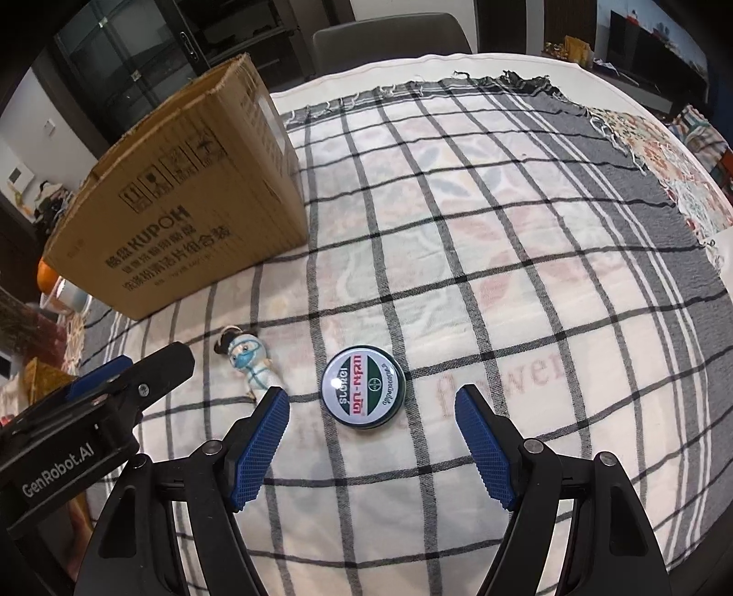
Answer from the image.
Of the two, the spot at (573, 349) and the spot at (323, 195), which is closest to the camera? spot at (573, 349)
Work out how far the spot at (589, 323) is from the camera's viewpoint. Measure in m. Just the number. 0.156
What's the camera depth reading for the spot at (530, 274) (m)? Just the number. 0.180
Checking: how far is the spot at (307, 139) from my camera right now (m)? Just the number. 0.310
